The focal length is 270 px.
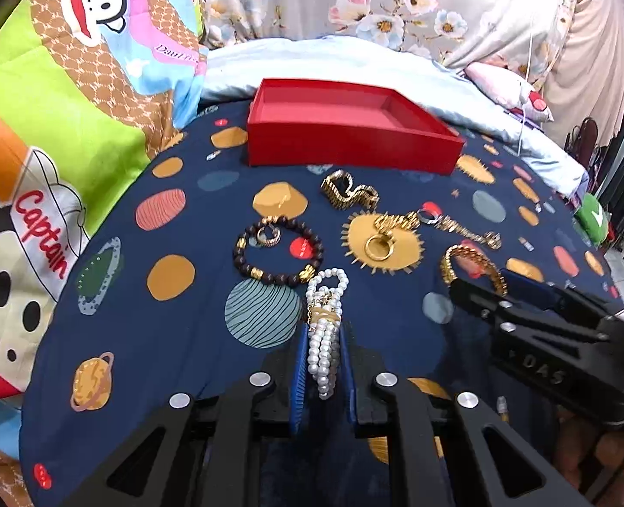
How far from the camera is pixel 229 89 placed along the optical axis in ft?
1.27

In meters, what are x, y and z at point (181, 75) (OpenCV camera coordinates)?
(-0.227, -0.307, 0.341)

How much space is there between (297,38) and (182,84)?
896 mm

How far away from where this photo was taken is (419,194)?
25.0 centimetres

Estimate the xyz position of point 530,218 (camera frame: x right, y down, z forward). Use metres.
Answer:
(0.286, -0.049, 0.259)

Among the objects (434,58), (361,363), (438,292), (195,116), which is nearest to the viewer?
(361,363)

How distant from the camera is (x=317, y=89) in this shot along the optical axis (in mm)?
399

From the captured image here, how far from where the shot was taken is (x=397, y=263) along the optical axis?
18.9 cm

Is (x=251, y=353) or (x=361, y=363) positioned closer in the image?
(x=361, y=363)

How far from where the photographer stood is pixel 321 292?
5.51 inches

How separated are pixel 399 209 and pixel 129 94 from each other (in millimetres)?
412

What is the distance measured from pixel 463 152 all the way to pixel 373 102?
188mm

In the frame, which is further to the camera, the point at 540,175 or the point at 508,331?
the point at 540,175

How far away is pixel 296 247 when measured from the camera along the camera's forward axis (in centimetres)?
18.9

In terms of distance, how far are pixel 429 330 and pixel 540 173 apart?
2.244 feet

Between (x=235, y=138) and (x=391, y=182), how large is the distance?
19.7 centimetres

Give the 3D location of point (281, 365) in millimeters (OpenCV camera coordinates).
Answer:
(-11, 39, 85)

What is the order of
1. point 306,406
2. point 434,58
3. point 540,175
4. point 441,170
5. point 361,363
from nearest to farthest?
point 361,363, point 306,406, point 441,170, point 540,175, point 434,58

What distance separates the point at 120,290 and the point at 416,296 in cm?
20.5

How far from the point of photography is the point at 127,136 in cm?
22.6

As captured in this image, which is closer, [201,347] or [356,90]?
[201,347]

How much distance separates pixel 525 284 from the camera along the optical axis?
0.15m

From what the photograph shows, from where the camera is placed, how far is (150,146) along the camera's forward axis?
0.28 metres
